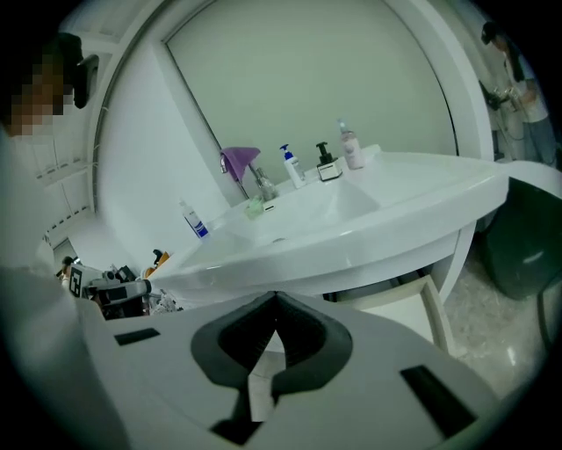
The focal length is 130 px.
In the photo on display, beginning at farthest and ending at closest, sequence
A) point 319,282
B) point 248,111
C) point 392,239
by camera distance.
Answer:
point 248,111
point 319,282
point 392,239

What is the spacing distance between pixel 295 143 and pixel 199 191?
0.621 metres

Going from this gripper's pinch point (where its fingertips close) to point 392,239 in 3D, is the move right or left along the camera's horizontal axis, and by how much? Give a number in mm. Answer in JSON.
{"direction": "right", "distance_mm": 118}

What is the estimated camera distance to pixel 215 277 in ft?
0.647

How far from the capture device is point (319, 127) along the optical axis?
59.3 centimetres

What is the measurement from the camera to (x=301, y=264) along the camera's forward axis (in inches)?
5.65

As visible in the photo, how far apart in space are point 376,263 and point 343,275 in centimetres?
5.1

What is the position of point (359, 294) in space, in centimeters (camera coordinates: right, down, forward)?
(20.3, 17.2, 28.4)

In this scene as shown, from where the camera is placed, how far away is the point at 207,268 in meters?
0.194

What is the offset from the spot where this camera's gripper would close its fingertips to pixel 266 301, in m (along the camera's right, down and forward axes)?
(-0.003, 0.004, -0.013)

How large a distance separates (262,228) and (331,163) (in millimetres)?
379

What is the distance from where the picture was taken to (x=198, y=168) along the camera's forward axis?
0.644 m

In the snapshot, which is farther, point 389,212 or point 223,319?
point 389,212

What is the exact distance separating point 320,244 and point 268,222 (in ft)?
1.453

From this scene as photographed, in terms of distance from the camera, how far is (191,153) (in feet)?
2.006

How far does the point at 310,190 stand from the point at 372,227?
0.385 m

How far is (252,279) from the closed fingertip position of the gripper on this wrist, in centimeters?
7.7

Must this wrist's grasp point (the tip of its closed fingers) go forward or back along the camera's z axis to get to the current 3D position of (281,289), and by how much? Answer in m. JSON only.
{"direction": "forward", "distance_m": 0.118}

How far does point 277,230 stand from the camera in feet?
1.836

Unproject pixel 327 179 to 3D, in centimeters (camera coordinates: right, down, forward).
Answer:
(17.8, -17.3, 45.4)

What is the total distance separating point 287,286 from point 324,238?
0.132m

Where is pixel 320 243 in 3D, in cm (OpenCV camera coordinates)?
(4.1, 1.7, 12.8)

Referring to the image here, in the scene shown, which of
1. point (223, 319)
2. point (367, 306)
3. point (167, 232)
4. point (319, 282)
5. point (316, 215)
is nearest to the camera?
point (223, 319)

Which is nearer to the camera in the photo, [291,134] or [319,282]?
[319,282]

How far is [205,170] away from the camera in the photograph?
64.3 cm

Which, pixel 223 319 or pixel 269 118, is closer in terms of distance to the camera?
pixel 223 319

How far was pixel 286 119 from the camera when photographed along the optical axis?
1.977 feet
